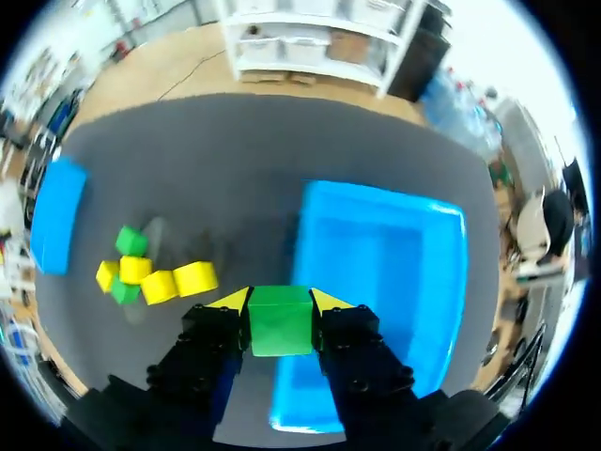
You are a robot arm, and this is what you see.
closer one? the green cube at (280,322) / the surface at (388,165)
the green cube at (280,322)
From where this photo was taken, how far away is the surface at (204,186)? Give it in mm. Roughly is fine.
231 millimeters
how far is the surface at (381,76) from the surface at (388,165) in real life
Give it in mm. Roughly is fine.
1335 millimeters
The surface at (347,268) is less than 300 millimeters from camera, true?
yep
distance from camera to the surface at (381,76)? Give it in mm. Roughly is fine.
1021 millimeters
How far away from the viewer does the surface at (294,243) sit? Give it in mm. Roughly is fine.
212 millimeters
